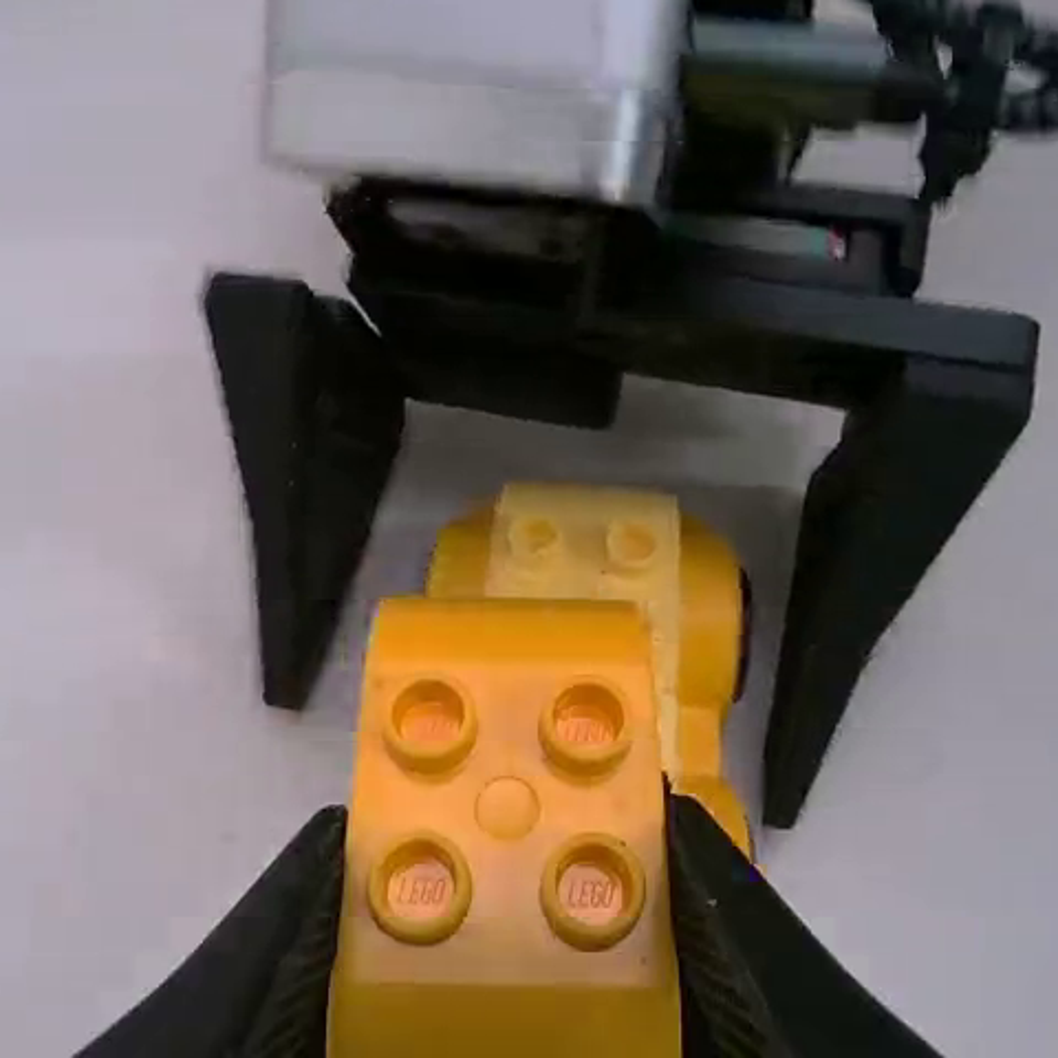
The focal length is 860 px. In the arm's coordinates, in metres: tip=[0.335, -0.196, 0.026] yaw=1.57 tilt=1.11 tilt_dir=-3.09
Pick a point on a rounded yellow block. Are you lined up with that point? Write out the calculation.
Rounded yellow block: at (508, 761)
Going straight down, the gripper lands at: (508, 849)
Error right in the picture ≈ 0.001 m
Error up in the picture ≈ 0.005 m
Picture right, in the arm's axes = (cos(yaw), sin(yaw)) = (cos(1.57), sin(1.57)) = (0.001, 1.000)
Picture up, in the arm's axes = (-sin(yaw), cos(yaw)) = (-1.000, 0.001)
Move = error right × picture right + error up × picture up = 0.001 × (0.001, 1.000) + 0.005 × (-1.000, 0.001) = (-0.005, 0.001) m
Target = tip + move = (0.335, -0.196) + (-0.005, 0.001) = (0.330, -0.195) m
Distance to move = √((-0.005)² + 0.001²) = 0.005 m
Lined up (within 0.02 m)? 0.005 < 0.02, so yes
